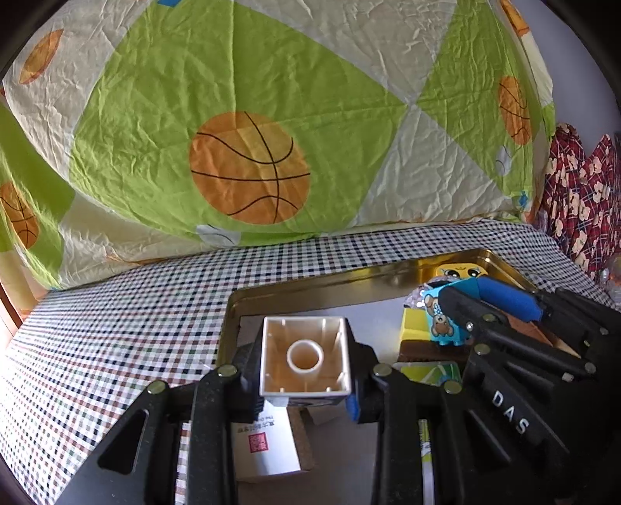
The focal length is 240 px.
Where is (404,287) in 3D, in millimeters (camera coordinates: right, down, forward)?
(103, 22, 226)

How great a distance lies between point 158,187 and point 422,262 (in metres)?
0.338

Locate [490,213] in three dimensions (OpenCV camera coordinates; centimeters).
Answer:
(39.2, -10.9, 37.8)

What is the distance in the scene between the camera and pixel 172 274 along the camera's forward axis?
12.85 inches

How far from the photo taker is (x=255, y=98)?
0.778ft

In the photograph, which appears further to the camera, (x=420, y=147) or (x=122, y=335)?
(x=420, y=147)

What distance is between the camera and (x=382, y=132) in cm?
28.3

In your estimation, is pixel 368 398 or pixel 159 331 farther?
pixel 159 331

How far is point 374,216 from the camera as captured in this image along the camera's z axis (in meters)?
0.354

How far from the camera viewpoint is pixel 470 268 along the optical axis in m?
0.208

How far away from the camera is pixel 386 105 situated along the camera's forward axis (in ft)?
0.862

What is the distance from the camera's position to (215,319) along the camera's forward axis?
245mm

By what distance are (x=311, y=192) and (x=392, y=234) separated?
6.20 inches

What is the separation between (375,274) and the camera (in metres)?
0.213

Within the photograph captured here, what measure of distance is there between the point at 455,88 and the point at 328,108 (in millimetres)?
239

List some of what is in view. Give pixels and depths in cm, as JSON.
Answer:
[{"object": "blue block", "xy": [443, 324], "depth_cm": 14.2}, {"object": "gold metal tray", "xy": [349, 278], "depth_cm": 21.0}, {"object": "white box", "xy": [268, 443], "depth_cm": 9.5}, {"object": "cream building block", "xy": [305, 359], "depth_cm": 8.6}, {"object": "small yellow block", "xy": [413, 330], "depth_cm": 15.8}]

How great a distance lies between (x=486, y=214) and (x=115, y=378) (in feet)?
2.138

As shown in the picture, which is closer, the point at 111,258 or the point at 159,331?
the point at 159,331
